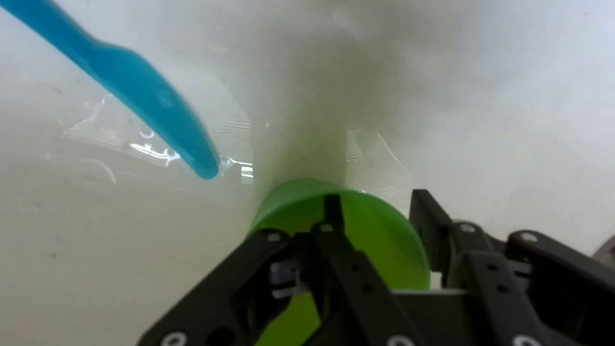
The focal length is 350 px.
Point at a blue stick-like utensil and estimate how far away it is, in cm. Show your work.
Pixel: (140, 91)
Edge pixels: (106, 89), (137, 53)
Apparent size = sqrt((137 - 106)^2 + (89 - 53)^2) = 48 px
Actual size ≈ 2.2 cm
Depth = focal length * actual size / apparent size = 350 * 2.2 / 48 = 16.0 cm
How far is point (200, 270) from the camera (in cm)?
22.7
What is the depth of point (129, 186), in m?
0.196
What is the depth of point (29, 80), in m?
0.166
